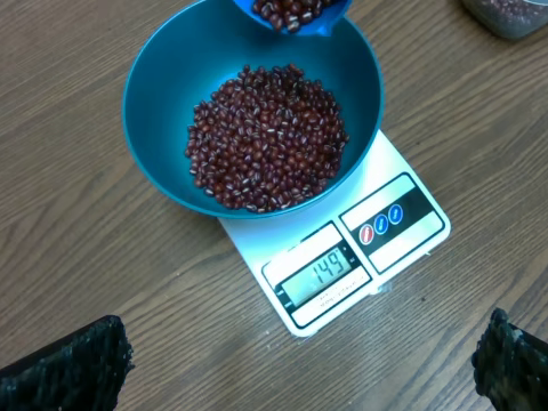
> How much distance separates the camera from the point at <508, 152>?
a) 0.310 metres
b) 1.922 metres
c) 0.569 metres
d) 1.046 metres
a)
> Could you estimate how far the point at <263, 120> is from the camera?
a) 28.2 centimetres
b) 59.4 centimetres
a)
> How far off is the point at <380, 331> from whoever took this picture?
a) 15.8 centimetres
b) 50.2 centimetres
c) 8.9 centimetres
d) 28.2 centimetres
d)
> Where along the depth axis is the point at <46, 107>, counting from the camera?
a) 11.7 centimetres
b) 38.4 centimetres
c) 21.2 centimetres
b)
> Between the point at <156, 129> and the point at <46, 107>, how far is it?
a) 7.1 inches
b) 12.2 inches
a)
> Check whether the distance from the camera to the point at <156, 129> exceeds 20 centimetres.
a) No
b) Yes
b)
